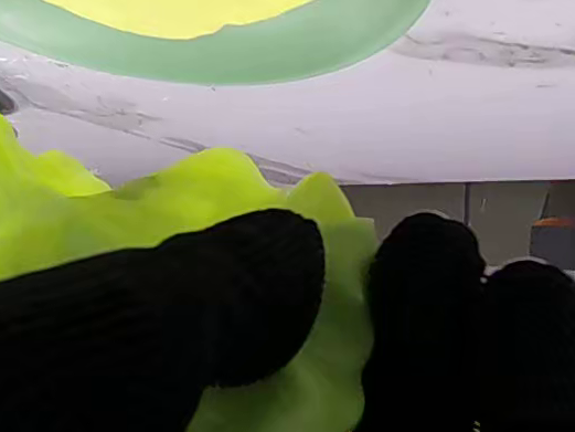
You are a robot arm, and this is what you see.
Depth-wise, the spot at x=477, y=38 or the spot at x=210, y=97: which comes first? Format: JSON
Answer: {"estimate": "spot at x=477, y=38"}
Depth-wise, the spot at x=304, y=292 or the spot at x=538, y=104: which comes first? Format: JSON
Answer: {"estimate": "spot at x=304, y=292"}
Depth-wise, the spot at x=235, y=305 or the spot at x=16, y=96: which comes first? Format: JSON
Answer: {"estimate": "spot at x=235, y=305"}
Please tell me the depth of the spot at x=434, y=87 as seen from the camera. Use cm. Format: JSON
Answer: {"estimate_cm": 29.5}
